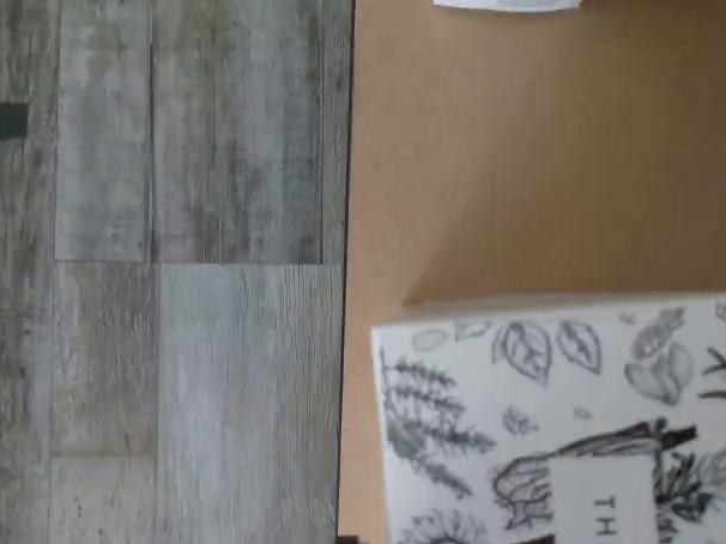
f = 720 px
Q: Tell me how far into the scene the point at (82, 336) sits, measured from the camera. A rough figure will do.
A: I'd estimate 37 cm.
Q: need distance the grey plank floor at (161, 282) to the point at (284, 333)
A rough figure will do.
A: About 7 cm.
